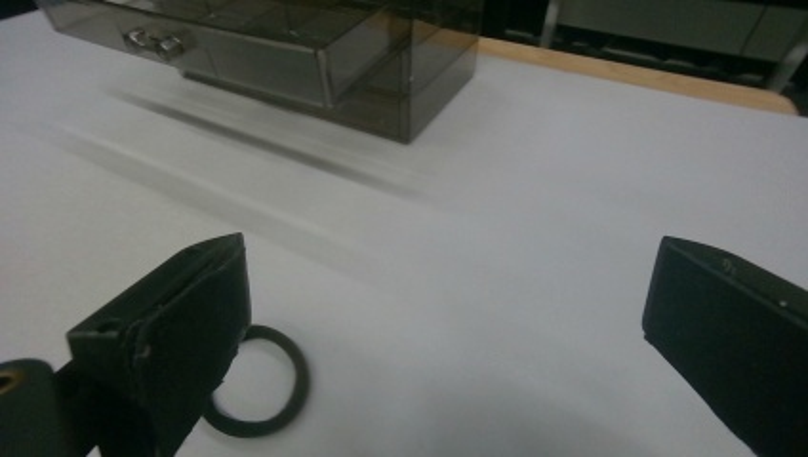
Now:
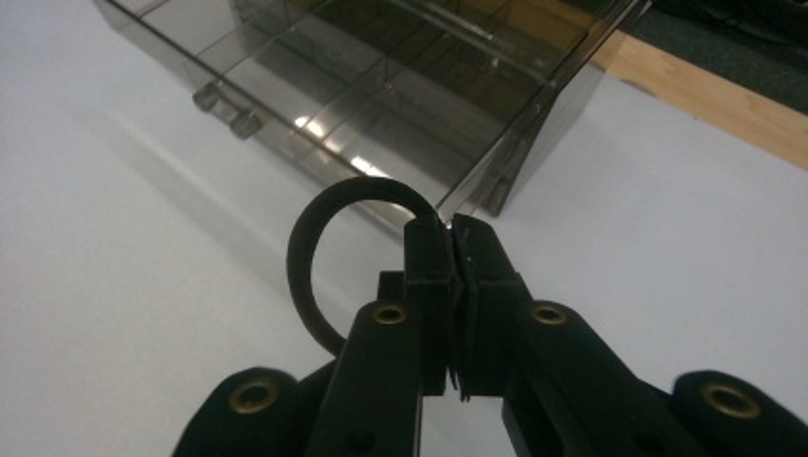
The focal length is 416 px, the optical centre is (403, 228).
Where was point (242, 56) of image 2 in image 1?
[178, 78]
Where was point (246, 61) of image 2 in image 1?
[182, 81]
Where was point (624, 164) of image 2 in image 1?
[512, 102]
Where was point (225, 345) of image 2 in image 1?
[163, 259]
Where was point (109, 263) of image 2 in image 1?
[47, 218]
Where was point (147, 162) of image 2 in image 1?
[89, 149]
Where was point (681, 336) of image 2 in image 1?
[583, 197]
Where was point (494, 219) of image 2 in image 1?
[406, 146]
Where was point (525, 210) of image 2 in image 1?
[433, 138]
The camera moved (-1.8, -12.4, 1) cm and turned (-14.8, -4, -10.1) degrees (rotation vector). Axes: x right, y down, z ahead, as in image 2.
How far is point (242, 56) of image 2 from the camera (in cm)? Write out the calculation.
Same point in image 1: (178, 78)
Lens distortion: small
With the camera's turn undone = (178, 78) rotated by (14.8, 4, 10.1) degrees = (226, -92)
Shift in y = -92 − 56 = -148 px
Pixels from centre = -92 − 228 = -320 px
Depth = (focal length × move down − pixels from centre × move ahead) / shift = (416 × (-12.4) − (-320) × 1) / (-148) = (-5158.4 − (-320)) / (-148) = -4838.4 / (-148) = 32.7 cm
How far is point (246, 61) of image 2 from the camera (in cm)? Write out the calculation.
Same point in image 1: (182, 81)
Lens distortion: small
With the camera's turn undone = (182, 81) rotated by (14.8, 4, 10.1) degrees = (230, -88)
Shift in y = -88 − 61 = -149 px
Pixels from centre = -88 − 228 = -316 px
Depth = (focal length × move down − pixels from centre × move ahead) / shift = (416 × (-12.4) − (-316) × 1) / (-149) = (-5158.4 − (-316)) / (-149) = -4842.4 / (-149) = 32.5 cm
